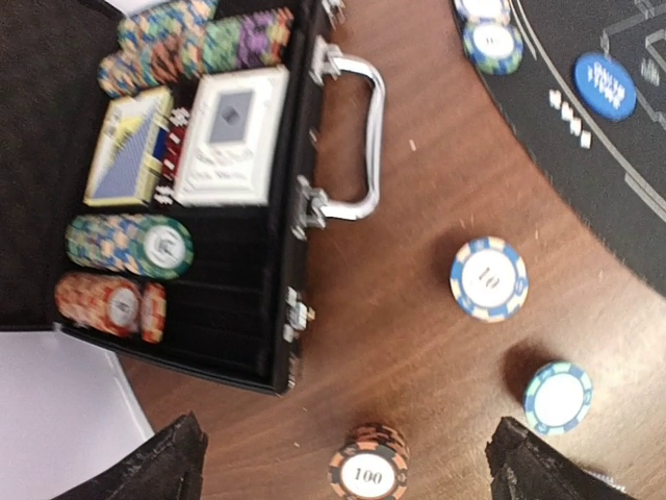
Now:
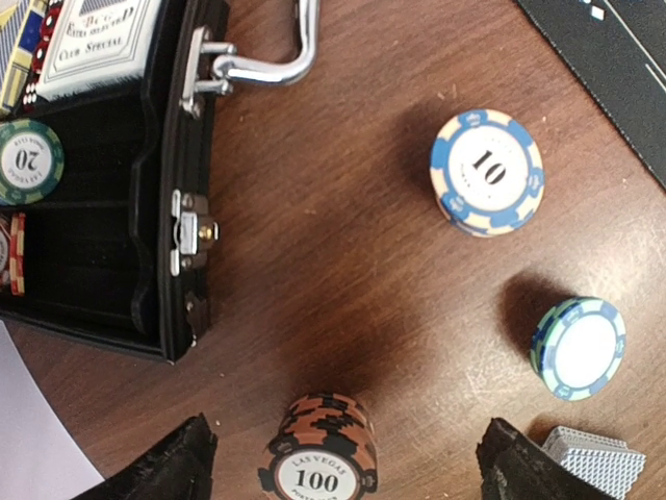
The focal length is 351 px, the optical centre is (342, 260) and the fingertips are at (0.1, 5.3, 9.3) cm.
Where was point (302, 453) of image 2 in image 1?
[360, 456]
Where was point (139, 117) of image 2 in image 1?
[259, 231]
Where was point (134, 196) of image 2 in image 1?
[263, 289]
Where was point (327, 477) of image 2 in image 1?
[375, 474]
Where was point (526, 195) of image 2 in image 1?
[513, 295]
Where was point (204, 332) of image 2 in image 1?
[297, 379]
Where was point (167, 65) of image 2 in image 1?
[283, 205]
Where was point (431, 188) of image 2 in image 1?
[451, 291]
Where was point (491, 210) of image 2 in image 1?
[489, 306]
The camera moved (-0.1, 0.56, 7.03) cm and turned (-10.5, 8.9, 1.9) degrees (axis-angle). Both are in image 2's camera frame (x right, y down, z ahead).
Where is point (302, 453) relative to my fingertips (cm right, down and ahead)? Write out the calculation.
Same point in image 1: (360, 456)
Lens distortion: too large to triangulate
Estimated depth ~ 9.8 cm
Right of the camera ~ -1.2 cm
Down from the camera ~ 6.0 cm
Offset = (right, down, depth) - fingertips = (-1.2, 6.0, 9.8) - (0.1, 5.3, 9.3) = (-1.3, 0.7, 0.5) cm
Is that point where the fingertips would close? yes
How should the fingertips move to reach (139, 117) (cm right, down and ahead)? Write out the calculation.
Same point in image 1: (259, 231)
Lens distortion: too large to triangulate
Estimated depth ~ 12.2 cm
Right of the camera ~ -8.5 cm
Down from the camera ~ -6.0 cm
Offset = (right, down, depth) - fingertips = (-8.5, -6.0, 12.2) - (0.1, 5.3, 9.3) = (-8.6, -11.3, 2.9) cm
Is that point where the fingertips would close? no
